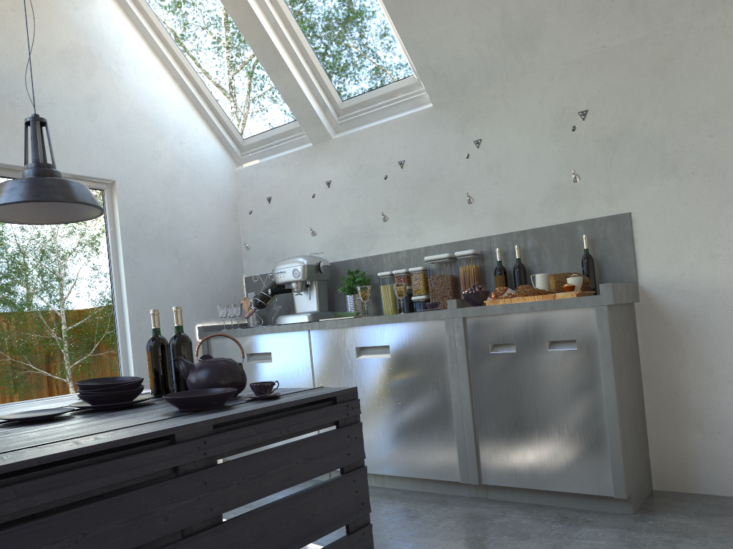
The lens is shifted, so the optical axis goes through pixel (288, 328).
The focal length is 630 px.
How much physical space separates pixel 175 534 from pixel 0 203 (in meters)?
1.39

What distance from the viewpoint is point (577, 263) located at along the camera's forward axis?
3.49 metres

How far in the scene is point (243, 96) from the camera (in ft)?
15.6

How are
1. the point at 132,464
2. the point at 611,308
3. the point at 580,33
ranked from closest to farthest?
the point at 132,464 < the point at 611,308 < the point at 580,33

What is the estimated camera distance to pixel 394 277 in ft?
13.4

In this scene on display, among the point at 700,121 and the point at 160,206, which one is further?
the point at 160,206

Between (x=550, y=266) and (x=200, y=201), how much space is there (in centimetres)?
258

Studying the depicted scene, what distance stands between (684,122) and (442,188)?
133cm

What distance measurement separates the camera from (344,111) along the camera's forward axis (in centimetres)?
445

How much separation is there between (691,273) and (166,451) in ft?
9.53

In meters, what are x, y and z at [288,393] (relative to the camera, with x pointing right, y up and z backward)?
(0.00, -0.22, -2.12)

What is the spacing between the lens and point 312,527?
1924mm

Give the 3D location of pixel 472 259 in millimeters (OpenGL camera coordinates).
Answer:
(1101, 408, -3753)

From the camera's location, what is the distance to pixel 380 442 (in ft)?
12.3

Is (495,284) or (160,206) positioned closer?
(495,284)

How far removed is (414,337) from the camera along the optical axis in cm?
357

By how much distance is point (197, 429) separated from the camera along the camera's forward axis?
1.61m

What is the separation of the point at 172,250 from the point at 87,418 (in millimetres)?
2799

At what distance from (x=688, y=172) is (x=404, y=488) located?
7.46 ft

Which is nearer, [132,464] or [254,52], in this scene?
[132,464]

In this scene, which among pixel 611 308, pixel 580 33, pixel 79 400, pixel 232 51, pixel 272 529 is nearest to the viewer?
pixel 272 529

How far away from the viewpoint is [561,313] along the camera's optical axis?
3.05m

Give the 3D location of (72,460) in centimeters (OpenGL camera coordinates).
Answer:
(-48, -29, -139)
